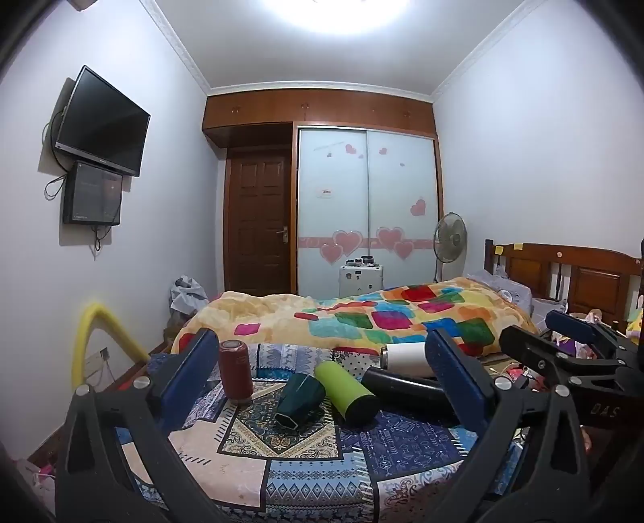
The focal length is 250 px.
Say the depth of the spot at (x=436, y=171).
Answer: 232.7 cm.
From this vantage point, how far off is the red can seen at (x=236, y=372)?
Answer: Looks like 38.8 cm.
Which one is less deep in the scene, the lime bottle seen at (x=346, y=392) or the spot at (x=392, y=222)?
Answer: The lime bottle seen at (x=346, y=392) is closer to the camera.
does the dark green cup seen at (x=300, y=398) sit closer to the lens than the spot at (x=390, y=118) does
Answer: Yes.
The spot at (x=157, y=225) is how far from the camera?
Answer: 154.0 cm or so.
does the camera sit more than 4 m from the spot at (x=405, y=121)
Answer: No.
